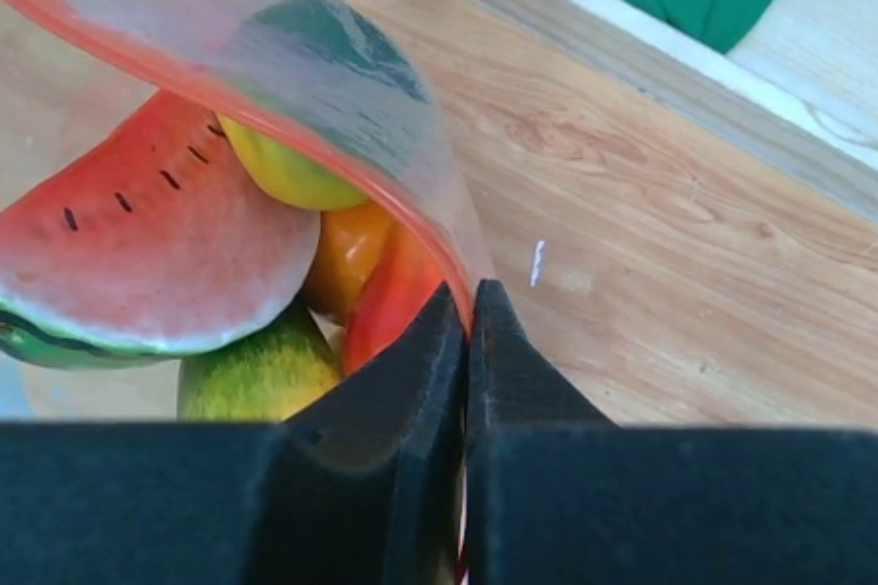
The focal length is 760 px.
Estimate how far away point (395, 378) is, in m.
0.093
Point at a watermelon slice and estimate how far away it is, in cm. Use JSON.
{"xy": [150, 253], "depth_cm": 21.6}
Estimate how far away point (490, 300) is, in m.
0.129
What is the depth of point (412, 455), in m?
0.066
